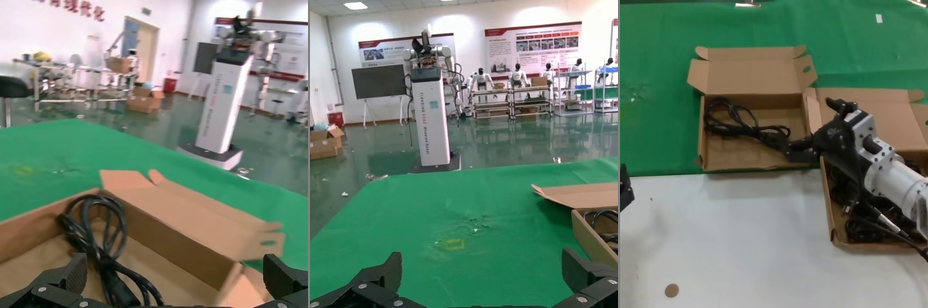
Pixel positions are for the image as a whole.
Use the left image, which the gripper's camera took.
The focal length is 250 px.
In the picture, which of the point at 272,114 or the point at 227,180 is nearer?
the point at 227,180

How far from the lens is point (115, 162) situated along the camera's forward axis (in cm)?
65.9

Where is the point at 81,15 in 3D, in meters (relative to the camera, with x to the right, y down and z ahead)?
(-1.413, -2.685, 4.865)

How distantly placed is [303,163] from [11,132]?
3670 millimetres

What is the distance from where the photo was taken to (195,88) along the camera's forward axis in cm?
717.4

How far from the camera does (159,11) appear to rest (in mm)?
6160

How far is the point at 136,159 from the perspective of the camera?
701 mm

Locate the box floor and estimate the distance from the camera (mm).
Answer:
(167,267), 342 mm

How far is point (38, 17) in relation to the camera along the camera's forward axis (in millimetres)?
4362

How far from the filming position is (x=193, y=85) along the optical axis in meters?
7.199

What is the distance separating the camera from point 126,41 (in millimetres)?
5800

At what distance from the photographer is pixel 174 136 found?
389.2 cm

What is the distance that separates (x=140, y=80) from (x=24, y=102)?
2.959 m

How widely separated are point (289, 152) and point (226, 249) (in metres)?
4.018

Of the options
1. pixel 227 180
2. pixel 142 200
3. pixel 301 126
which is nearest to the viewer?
pixel 142 200

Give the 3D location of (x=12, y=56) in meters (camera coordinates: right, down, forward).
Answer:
(-2.408, -1.667, 4.267)

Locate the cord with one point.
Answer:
[99,235]

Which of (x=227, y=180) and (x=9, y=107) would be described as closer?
(x=227, y=180)

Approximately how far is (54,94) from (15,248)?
5.132 metres
